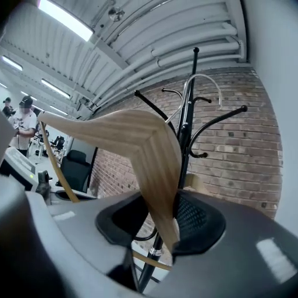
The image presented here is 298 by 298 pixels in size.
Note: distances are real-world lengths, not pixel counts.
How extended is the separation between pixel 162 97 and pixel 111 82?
109.5 cm

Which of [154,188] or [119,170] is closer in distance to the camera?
[154,188]

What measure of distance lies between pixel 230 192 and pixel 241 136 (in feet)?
1.29

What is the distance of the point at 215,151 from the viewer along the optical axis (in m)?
0.52

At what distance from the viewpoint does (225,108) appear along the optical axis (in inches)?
20.51

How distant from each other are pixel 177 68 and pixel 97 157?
2043mm

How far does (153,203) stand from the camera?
87mm

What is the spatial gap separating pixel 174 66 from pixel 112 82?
3.733 feet

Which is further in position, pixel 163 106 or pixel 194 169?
pixel 163 106

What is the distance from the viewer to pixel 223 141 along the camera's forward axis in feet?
1.62

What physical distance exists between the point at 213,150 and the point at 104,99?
2.52m

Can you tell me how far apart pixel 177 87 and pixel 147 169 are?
3.935 feet

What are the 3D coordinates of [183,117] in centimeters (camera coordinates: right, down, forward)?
(11.4, -10.7, 27.5)

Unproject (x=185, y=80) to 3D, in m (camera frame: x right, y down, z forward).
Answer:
(0.433, -0.875, 0.871)

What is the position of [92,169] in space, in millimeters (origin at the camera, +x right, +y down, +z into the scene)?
(-1267, 442, 1798)

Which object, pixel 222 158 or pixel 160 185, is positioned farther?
pixel 222 158

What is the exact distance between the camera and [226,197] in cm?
39.2

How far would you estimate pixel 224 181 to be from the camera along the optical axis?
0.43 meters

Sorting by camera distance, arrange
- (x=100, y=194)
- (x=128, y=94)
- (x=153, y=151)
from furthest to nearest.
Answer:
(x=128, y=94) → (x=100, y=194) → (x=153, y=151)

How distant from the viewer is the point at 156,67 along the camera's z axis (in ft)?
3.01

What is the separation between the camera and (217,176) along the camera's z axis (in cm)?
46.6

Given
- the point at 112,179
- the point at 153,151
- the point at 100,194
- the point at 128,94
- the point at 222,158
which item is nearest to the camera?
the point at 153,151

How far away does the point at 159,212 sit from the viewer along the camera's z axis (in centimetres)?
8.8
